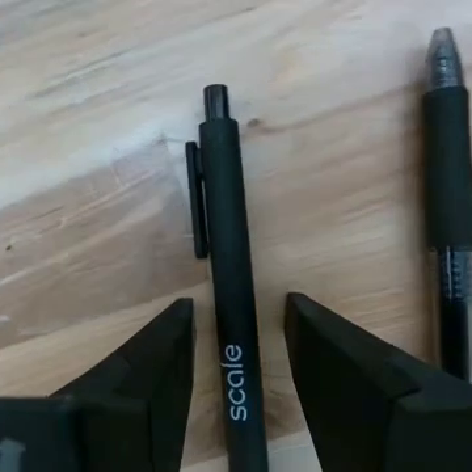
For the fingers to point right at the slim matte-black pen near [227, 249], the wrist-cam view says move up.
